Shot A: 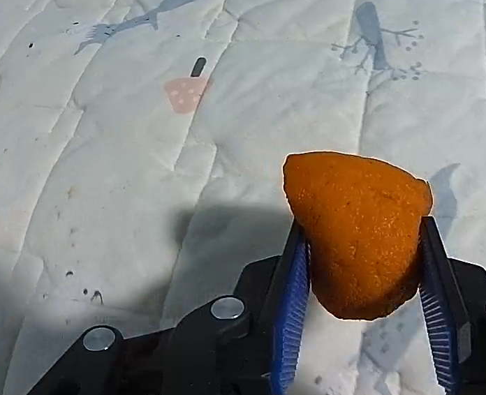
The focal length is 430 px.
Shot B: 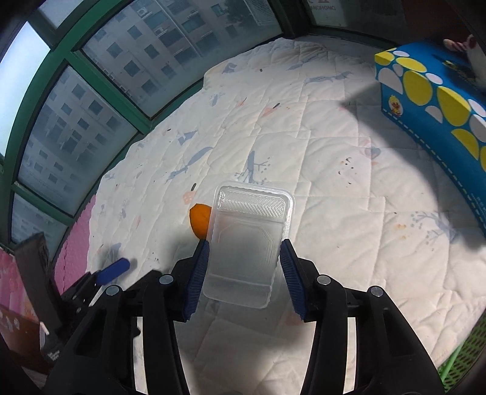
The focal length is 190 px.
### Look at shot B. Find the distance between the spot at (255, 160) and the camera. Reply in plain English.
Estimated at 9.4 inches.

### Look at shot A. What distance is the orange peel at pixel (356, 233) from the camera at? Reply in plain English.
Maybe 4.0 inches.

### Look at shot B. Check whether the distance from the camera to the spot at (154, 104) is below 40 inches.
yes

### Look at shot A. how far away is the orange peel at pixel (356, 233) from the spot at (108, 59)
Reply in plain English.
Just about 7.1 inches.

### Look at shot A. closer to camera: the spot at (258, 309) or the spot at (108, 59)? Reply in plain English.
It looks like the spot at (258, 309) is nearer.

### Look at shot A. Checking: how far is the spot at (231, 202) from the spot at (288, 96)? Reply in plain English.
About 2.3 inches, straight-line.

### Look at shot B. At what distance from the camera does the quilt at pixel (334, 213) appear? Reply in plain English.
It's roughly 6.3 inches from the lens.

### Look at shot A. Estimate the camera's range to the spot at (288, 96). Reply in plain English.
That's 7.7 inches.

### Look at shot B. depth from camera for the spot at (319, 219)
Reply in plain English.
About 6.4 inches from the camera.

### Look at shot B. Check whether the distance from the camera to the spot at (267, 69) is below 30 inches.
yes

